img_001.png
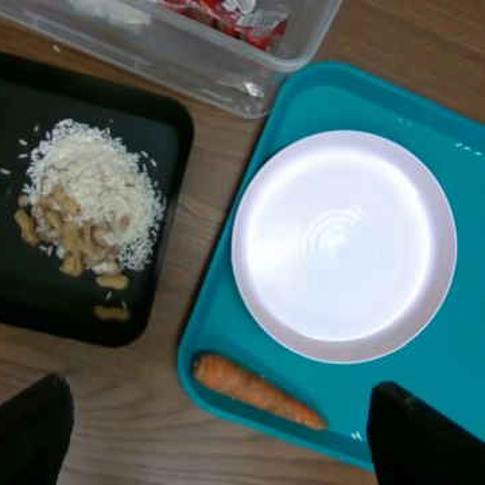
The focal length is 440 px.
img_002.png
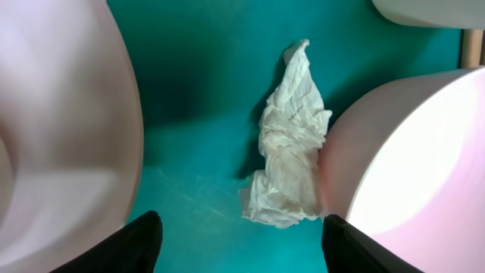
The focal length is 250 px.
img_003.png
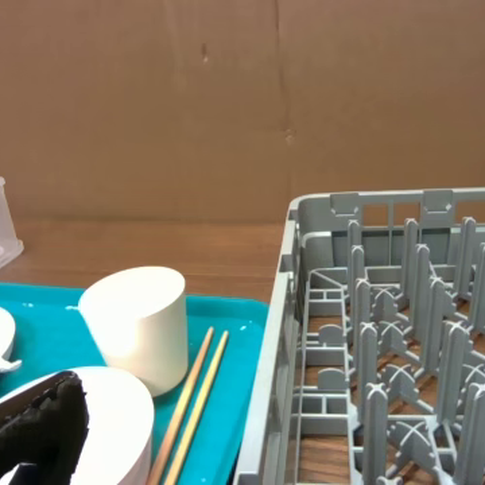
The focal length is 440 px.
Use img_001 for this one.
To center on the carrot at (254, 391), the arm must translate right.
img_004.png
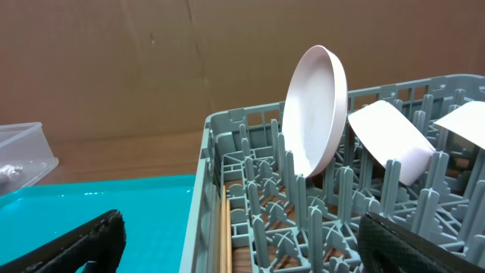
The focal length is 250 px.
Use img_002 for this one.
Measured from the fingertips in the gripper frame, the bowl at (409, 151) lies 9.6 cm right, 0.3 cm up and 5.2 cm forward.
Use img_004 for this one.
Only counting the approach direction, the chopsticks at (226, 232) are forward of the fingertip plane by 14.6 cm.
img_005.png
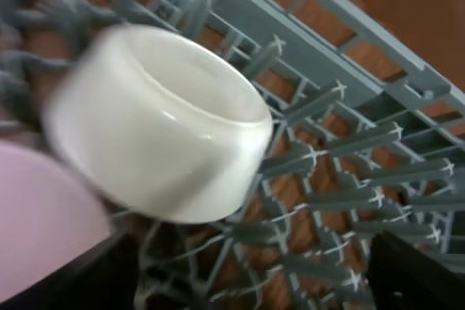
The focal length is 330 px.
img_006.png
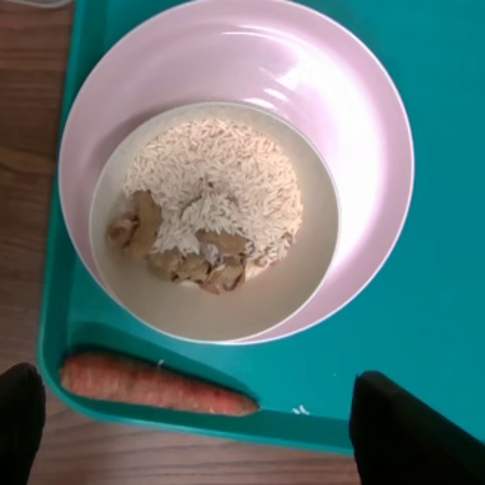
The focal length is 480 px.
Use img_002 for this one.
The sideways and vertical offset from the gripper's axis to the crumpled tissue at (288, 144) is 2.1 cm right and 2.1 cm up.
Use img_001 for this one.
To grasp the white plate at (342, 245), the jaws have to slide right.
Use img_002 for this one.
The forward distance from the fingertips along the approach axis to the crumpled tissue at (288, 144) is 2.6 cm.
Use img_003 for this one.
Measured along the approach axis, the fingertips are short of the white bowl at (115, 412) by 14.5 cm.
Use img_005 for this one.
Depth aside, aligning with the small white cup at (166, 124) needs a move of 3.8 cm left and 1.4 cm up.
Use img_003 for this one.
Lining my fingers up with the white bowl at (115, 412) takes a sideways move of 12.0 cm left.
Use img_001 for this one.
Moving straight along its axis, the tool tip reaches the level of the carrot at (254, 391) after 18.6 cm.
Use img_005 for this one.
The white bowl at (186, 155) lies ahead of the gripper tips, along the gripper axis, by 5.5 cm.
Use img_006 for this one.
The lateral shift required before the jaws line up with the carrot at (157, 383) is 2.5 cm left.
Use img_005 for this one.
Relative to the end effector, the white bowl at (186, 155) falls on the left.
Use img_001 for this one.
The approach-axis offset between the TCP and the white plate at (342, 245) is 26.0 cm.
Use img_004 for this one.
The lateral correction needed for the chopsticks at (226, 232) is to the left.
